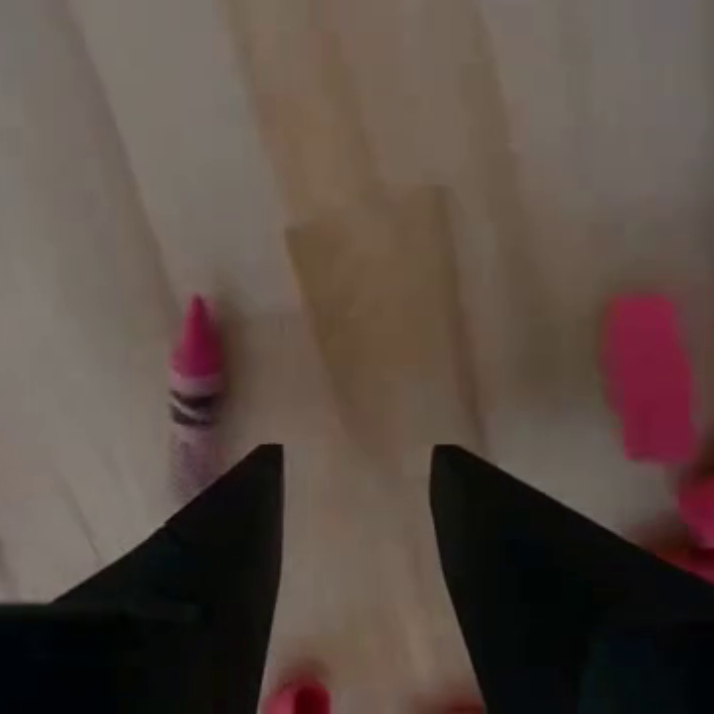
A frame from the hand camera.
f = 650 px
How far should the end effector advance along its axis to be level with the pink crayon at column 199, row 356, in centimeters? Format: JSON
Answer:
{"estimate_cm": 1.0}
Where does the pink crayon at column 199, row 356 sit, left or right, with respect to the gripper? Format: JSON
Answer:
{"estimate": "left"}
